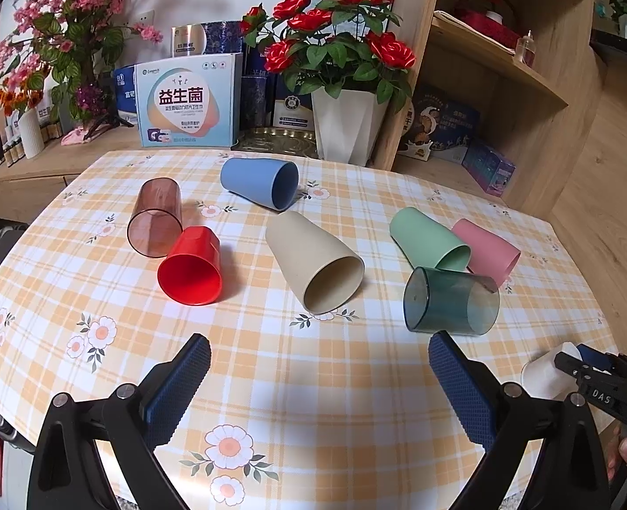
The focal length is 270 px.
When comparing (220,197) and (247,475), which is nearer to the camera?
(247,475)

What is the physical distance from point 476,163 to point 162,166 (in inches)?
34.12

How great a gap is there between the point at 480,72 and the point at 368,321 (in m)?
0.892

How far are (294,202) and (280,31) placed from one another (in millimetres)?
428

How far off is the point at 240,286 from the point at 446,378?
9.35 inches

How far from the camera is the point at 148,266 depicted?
0.284m

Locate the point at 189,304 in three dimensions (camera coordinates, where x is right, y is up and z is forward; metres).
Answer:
(-0.129, -0.051, 0.257)

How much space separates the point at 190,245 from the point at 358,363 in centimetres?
19.6

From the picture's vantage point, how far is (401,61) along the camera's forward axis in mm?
341

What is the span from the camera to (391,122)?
1.608 ft

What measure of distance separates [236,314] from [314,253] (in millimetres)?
101

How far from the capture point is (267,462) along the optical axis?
0.164 metres

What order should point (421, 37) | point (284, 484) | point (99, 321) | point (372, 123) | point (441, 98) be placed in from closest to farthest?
1. point (284, 484)
2. point (99, 321)
3. point (421, 37)
4. point (372, 123)
5. point (441, 98)

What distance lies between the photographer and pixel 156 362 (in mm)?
206

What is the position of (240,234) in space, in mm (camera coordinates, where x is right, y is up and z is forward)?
(-97, 28, 348)

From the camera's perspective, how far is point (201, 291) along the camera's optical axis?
267mm

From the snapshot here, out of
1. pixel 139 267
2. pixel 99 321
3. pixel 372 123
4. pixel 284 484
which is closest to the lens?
pixel 284 484

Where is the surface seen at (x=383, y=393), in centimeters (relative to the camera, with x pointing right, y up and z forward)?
(6.4, -12.7, 22.0)

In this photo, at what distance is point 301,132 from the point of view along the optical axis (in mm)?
714

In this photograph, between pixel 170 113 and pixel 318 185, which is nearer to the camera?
pixel 318 185

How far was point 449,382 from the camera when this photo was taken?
87 millimetres

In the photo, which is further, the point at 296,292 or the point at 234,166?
the point at 234,166

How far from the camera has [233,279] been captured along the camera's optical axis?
0.293m
